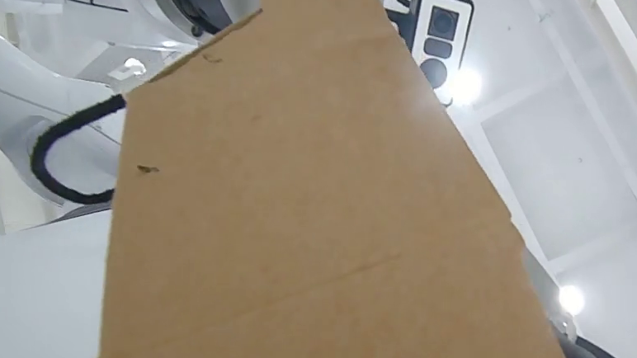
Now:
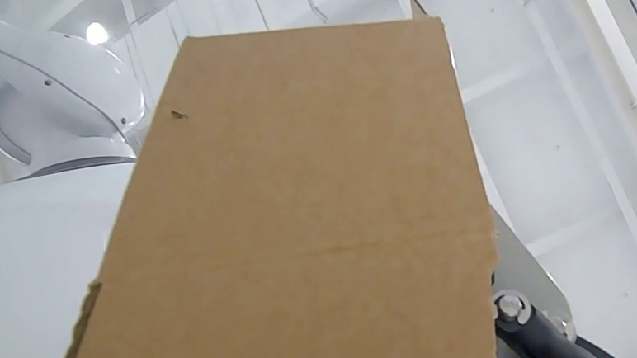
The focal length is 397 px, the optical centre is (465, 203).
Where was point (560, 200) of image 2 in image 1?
[585, 213]
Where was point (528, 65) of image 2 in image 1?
[547, 80]
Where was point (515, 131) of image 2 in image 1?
[536, 146]
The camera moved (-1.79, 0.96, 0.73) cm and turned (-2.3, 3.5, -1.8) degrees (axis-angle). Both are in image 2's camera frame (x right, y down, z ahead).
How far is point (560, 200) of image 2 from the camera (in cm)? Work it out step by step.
In image 1: (585, 213)
Lens distortion: small
With the camera's turn undone = (585, 213) rotated by (2.3, -3.5, 1.8) degrees = (559, 200)
Parallax in x = 559 - 560 = -1 px, too small to triangulate
Depth by eye ≈ 550.3 cm
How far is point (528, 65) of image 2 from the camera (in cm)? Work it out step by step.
In image 1: (547, 80)
Lens distortion: small
With the camera's turn undone = (547, 80) rotated by (2.3, -3.5, 1.8) degrees = (527, 66)
Parallax in x = 527 - 528 = -1 px, too small to triangulate
Depth by eye ≈ 547.1 cm
